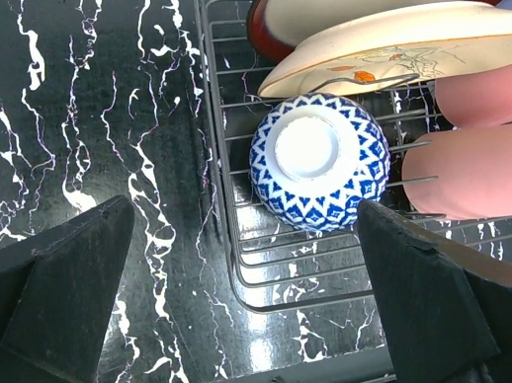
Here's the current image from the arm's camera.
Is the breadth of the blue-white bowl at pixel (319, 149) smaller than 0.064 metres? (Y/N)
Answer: N
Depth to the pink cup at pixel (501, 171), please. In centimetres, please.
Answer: From where the picture was taken, the pink cup at pixel (501, 171) is about 26.6 centimetres away.
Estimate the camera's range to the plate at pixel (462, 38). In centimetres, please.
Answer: The depth of the plate at pixel (462, 38) is 18.3 centimetres.
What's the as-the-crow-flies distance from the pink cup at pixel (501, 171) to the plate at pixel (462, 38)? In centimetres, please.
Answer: Measured in 3D, the distance from the pink cup at pixel (501, 171) to the plate at pixel (462, 38) is 13.0 centimetres.
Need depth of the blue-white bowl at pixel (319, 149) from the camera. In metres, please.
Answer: Looking through the camera, the blue-white bowl at pixel (319, 149) is about 0.271 metres away.
